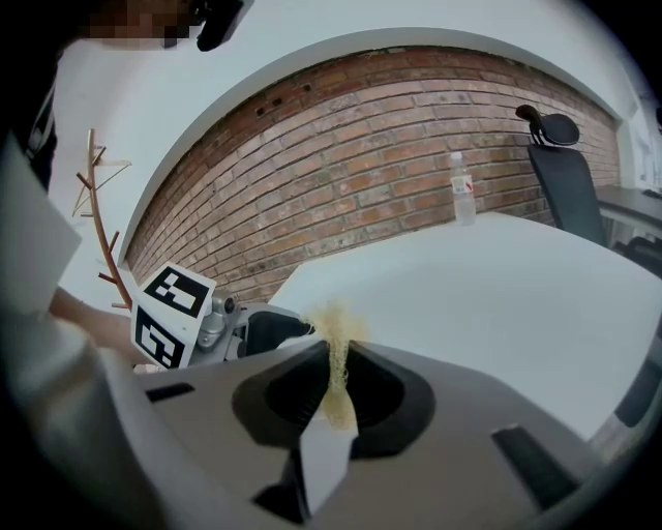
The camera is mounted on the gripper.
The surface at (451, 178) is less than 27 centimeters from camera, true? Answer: No
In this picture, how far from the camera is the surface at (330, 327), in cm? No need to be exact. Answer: Around 11 centimeters
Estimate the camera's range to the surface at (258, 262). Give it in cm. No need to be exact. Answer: Around 66 centimeters
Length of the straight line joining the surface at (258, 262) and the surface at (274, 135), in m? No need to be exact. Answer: Around 0.52 meters
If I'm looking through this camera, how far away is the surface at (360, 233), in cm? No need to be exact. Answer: Around 55 centimeters
